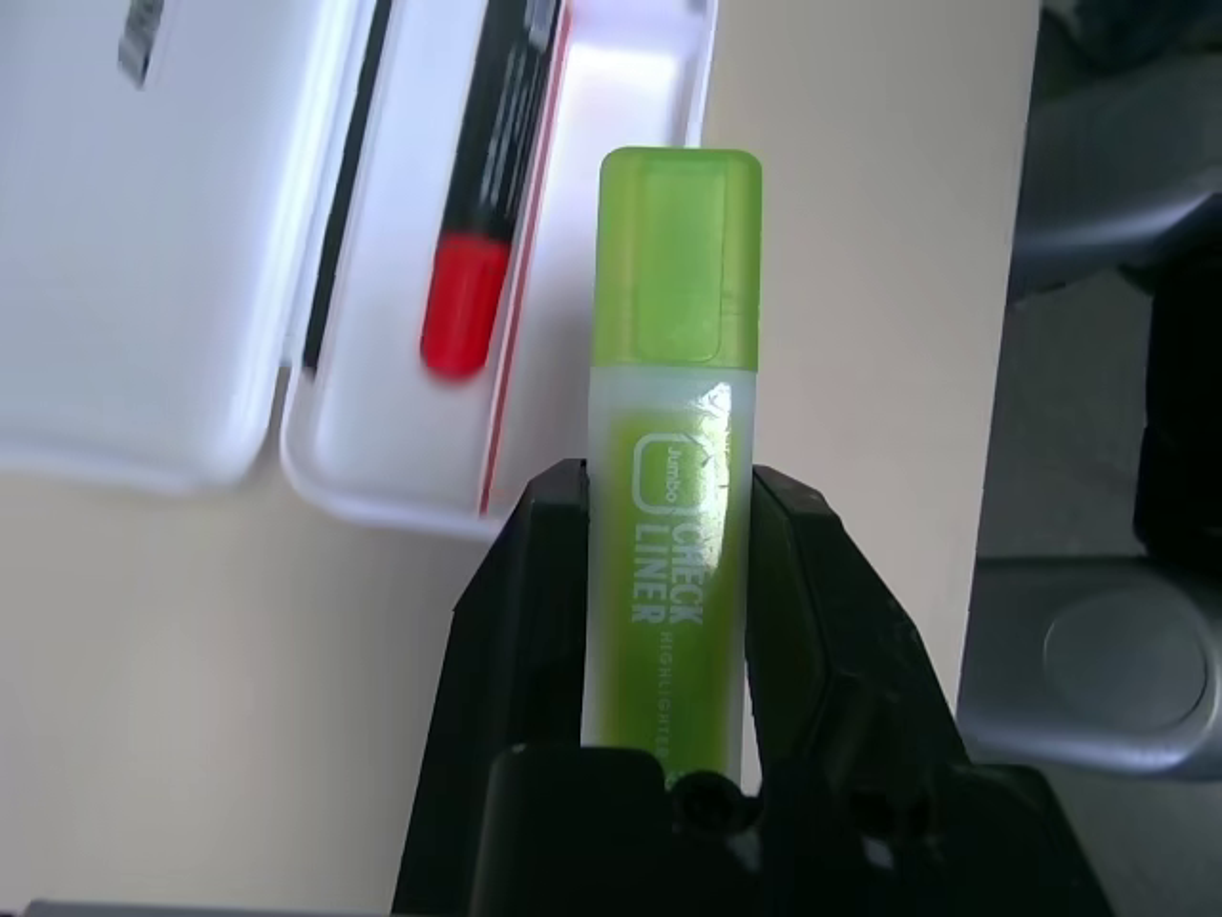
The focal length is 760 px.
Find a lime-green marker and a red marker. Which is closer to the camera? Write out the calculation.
Lime-green marker: pixel (676, 306), depth ≈ 10.5 cm
Red marker: pixel (506, 96), depth ≈ 18.4 cm
Comparison: 10.5 < 18.4
Answer: lime-green marker
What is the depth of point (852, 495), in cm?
18.9
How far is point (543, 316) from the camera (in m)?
0.190
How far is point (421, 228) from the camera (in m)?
0.191
